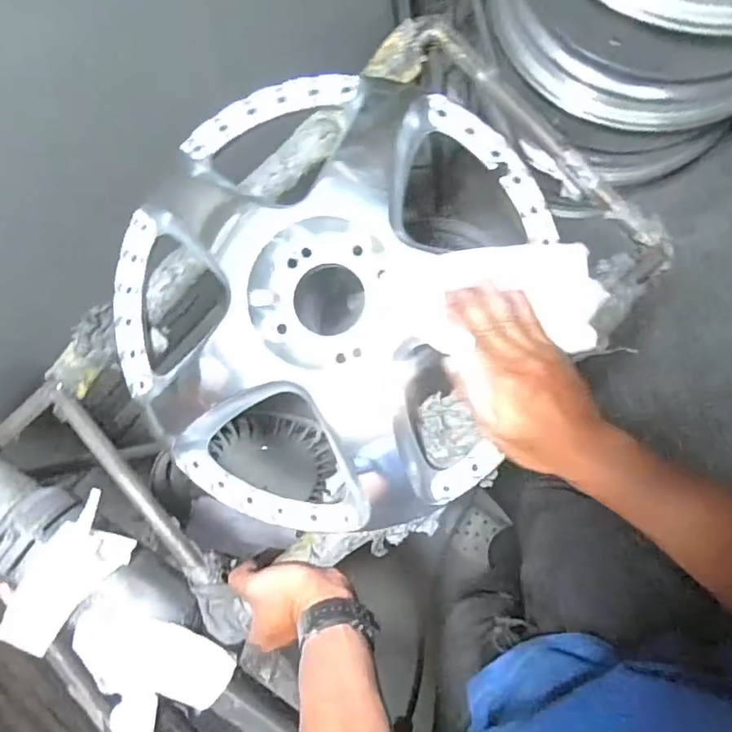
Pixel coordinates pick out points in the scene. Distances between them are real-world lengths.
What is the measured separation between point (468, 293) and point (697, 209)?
0.95 meters

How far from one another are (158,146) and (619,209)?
58.0cm

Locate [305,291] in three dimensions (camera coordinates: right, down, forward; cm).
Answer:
(-5.9, -7.2, 53.0)

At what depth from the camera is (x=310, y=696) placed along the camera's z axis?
0.42 meters

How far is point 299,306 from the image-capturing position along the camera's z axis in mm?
534

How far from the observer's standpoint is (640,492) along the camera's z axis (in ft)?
1.29

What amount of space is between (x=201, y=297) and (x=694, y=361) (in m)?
1.03

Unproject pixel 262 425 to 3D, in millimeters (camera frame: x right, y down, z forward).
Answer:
(-175, 101, 919)

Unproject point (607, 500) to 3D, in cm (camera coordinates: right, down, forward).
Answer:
(17.8, 10.0, 40.4)

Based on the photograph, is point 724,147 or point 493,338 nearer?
point 493,338

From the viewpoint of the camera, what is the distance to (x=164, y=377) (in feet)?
1.77

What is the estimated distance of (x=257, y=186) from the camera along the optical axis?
1.851ft

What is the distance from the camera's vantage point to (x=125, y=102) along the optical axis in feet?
2.26

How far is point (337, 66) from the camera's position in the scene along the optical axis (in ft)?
2.83

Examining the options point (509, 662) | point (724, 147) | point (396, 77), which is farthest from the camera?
point (724, 147)

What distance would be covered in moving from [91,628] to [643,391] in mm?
1094

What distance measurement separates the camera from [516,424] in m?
0.41

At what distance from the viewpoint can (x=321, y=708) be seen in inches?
16.09

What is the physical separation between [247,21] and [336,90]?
1.131ft

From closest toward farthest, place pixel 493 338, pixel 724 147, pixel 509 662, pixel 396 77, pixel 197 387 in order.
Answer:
pixel 493 338 → pixel 509 662 → pixel 396 77 → pixel 197 387 → pixel 724 147

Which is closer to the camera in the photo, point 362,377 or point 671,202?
point 362,377

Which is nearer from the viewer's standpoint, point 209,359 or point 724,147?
point 209,359

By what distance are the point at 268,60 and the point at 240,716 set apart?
0.83 m
